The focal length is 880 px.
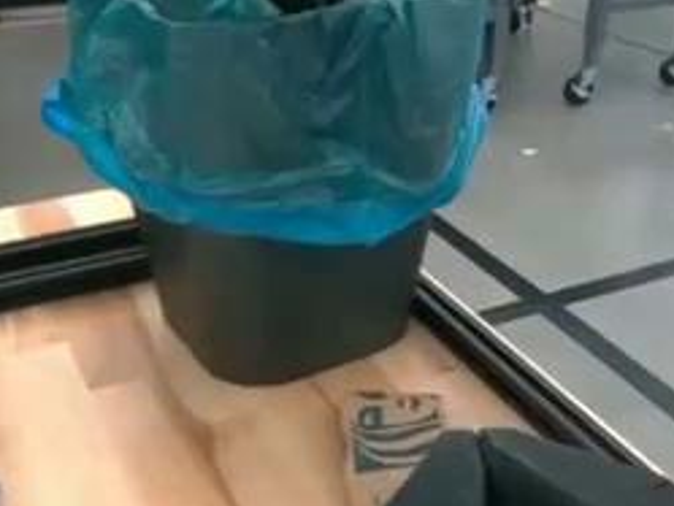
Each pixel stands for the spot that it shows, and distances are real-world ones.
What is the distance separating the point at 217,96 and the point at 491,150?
2.698m

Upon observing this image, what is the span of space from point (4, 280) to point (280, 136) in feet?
0.960

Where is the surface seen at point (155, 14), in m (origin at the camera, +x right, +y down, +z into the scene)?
(-0.088, -0.116, 0.445)

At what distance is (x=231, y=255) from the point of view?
1.663 ft

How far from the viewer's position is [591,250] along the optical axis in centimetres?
240.4

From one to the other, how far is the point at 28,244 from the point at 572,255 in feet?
6.210

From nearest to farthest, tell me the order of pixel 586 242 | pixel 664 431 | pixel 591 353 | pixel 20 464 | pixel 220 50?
pixel 220 50
pixel 20 464
pixel 664 431
pixel 591 353
pixel 586 242

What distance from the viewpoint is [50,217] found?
0.780 m

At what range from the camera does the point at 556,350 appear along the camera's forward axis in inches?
77.59

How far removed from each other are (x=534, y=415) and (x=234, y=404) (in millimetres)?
185

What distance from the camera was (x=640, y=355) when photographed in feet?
6.379

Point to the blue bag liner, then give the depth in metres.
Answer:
(266, 77), 0.448 metres

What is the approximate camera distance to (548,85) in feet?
12.114

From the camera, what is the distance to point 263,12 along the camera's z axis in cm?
46.4

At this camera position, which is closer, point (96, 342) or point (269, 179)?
point (269, 179)

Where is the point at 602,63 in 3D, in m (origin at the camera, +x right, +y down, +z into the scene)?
(1.203, -0.852, 3.947)

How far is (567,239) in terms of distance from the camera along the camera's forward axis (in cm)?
245.5
